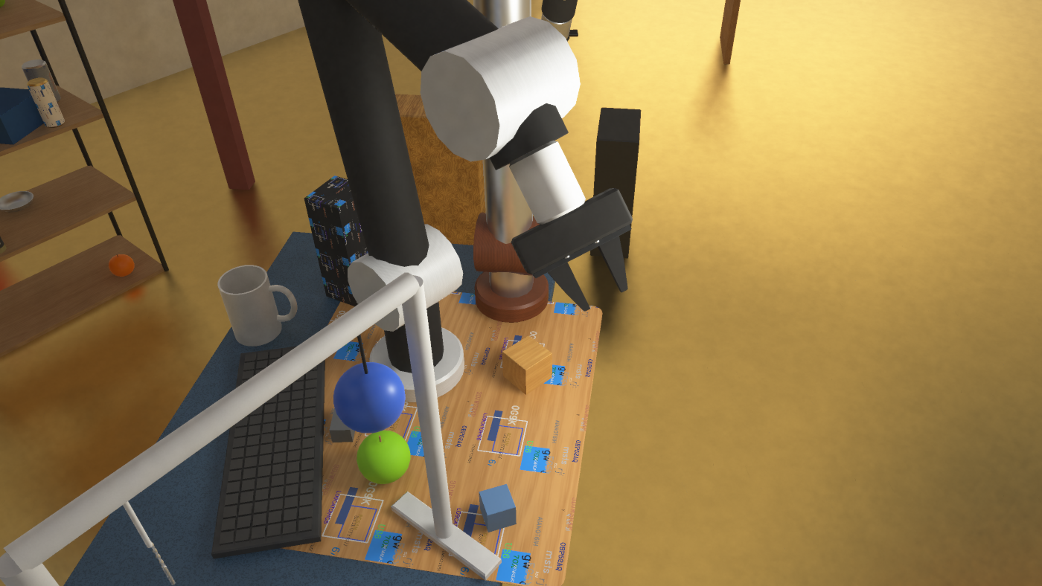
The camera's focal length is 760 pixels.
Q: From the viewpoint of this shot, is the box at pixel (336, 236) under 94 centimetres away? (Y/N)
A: N
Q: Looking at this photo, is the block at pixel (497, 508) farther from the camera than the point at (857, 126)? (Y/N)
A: N
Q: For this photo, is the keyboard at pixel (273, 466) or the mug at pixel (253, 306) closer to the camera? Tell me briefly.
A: Looks like the keyboard.
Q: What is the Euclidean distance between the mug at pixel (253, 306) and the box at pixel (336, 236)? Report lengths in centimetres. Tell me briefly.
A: Just about 17 centimetres.
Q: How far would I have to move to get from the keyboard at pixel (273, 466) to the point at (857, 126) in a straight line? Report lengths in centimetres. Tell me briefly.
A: approx 318 centimetres
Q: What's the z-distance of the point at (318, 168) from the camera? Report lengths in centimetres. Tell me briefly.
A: The depth is 320 centimetres.
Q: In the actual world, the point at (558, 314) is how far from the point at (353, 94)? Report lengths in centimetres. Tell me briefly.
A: About 54 centimetres apart.
